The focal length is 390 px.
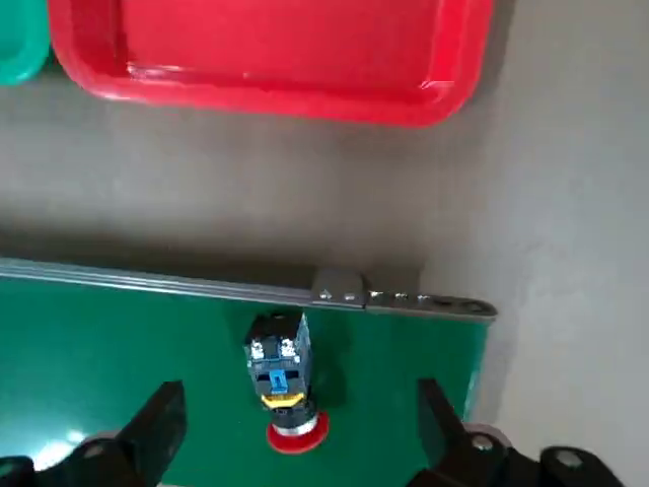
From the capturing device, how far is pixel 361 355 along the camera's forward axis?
248 mm

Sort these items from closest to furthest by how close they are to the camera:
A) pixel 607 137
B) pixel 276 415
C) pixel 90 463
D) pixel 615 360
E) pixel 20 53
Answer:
pixel 90 463 → pixel 276 415 → pixel 20 53 → pixel 607 137 → pixel 615 360

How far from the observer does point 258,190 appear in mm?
291

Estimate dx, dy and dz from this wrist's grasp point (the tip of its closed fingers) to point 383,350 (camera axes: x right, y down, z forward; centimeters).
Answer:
(4.5, 1.1, 9.0)

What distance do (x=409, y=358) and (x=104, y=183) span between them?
254mm

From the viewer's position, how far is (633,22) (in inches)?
9.84

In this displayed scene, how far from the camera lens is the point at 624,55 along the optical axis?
0.255 metres

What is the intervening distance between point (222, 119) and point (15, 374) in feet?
0.738

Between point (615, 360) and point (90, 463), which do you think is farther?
point (615, 360)

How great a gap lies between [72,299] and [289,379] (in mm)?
150

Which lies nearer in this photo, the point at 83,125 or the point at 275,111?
the point at 275,111

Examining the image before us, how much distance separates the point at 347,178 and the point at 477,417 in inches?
9.08

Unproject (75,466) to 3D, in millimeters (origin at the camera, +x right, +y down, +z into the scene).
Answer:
(-58, 51, 91)

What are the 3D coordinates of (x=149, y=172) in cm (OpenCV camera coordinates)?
(-13.1, -5.4, 29.2)

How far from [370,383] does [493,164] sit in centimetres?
17.3

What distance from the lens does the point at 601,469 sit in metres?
0.086

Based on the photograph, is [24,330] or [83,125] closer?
[24,330]

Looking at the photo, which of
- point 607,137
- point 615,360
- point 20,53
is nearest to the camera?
point 20,53

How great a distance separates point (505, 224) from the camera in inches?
11.34

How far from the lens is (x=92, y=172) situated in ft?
0.964

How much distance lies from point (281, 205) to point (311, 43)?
113 mm

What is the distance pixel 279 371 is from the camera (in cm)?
21.5

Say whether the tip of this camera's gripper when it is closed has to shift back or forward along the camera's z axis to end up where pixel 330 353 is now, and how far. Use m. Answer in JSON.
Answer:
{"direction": "forward", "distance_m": 0.093}

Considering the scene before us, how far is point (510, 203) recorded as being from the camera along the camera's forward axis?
284mm

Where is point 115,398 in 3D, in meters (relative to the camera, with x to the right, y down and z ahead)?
(-0.144, 0.104, 0.266)

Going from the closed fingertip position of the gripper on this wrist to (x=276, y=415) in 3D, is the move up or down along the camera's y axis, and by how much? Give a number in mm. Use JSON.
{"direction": "down", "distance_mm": 44}

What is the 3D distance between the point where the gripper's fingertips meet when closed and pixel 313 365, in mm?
98
